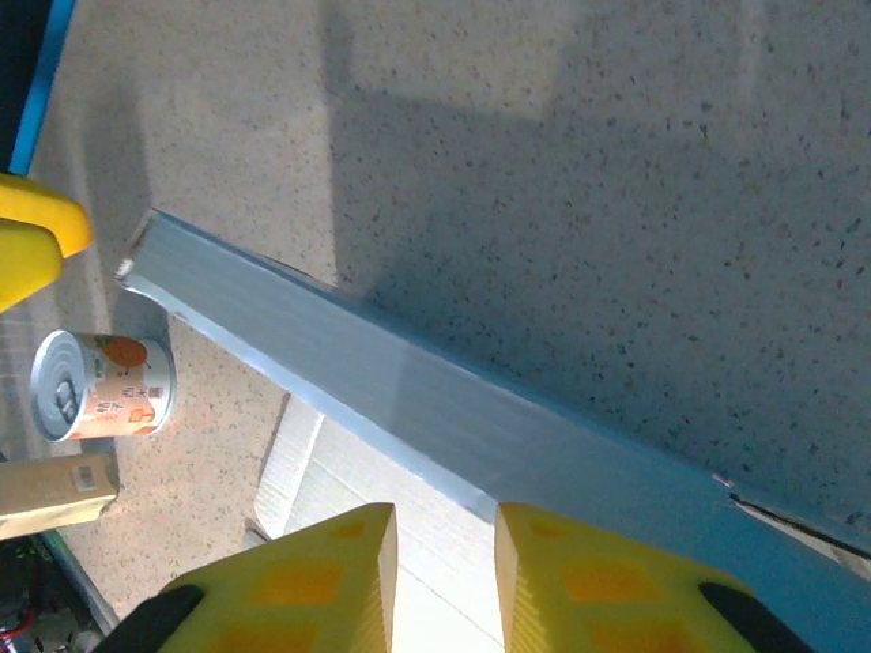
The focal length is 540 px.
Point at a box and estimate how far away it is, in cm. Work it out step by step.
Location: (49, 493)
Opposite edges: (52, 459), (59, 525)
Apparent size = sqrt((59 - 52)^2 + (525 - 459)^2) = 66 px
True size: about 4.8 cm
Depth = focal length * true size / apparent size = 540 * 4.8 / 66 = 39.3 cm
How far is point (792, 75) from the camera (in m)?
0.203
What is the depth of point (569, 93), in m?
0.249
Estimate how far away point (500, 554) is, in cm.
8.7
